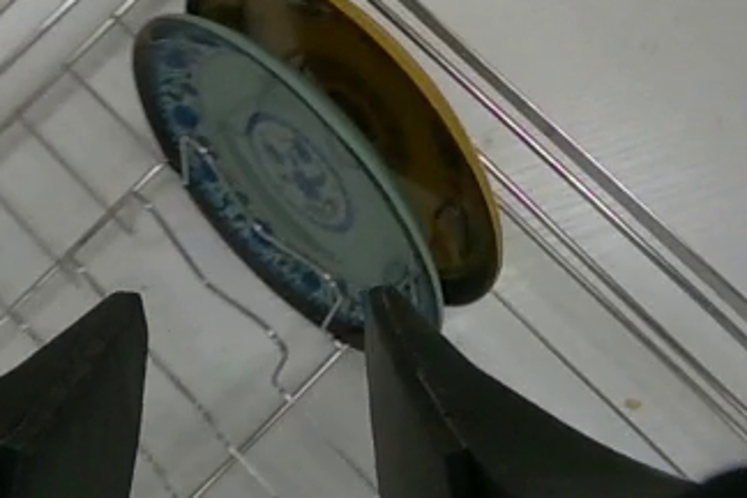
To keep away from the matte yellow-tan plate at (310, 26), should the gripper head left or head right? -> left
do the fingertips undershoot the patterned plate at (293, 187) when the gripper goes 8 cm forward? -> yes
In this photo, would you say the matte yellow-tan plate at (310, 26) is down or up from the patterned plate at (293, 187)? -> up
